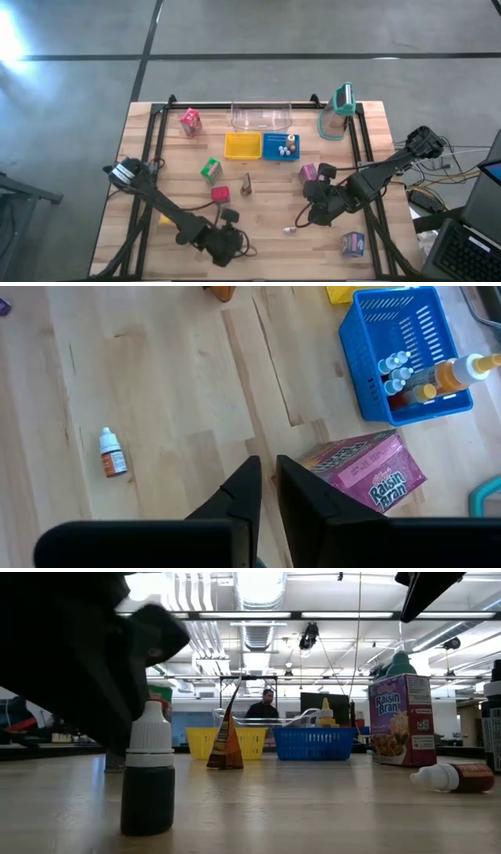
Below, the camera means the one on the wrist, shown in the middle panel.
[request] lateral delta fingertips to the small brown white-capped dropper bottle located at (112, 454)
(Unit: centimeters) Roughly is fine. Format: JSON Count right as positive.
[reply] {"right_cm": -14}
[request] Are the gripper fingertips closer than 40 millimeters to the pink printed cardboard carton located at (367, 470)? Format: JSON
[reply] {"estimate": false}
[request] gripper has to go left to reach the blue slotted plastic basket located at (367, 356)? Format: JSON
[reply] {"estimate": false}
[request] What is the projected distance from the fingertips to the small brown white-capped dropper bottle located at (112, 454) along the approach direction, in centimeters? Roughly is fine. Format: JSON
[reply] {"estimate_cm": 12}
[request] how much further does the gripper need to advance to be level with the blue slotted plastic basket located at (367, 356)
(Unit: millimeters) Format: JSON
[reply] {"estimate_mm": 189}
